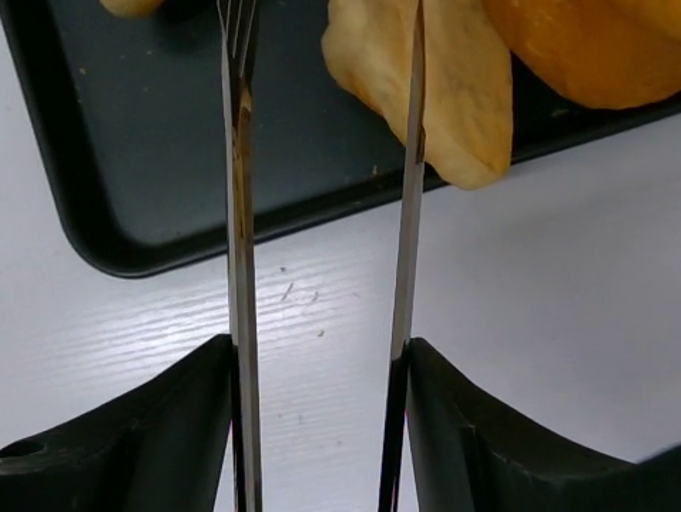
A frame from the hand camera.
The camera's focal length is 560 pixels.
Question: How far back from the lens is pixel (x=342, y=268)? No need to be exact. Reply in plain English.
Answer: Pixel (x=342, y=268) sits 11 inches from the camera.

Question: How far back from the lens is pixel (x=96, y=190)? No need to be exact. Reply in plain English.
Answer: Pixel (x=96, y=190) sits 11 inches from the camera.

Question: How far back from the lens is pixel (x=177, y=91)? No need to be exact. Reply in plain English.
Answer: Pixel (x=177, y=91) sits 11 inches from the camera.

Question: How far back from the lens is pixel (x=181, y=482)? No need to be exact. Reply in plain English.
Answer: Pixel (x=181, y=482) sits 4 inches from the camera.

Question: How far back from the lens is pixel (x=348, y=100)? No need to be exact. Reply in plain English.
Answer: Pixel (x=348, y=100) sits 11 inches from the camera.

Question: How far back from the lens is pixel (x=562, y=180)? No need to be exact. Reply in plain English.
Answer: Pixel (x=562, y=180) sits 10 inches from the camera.

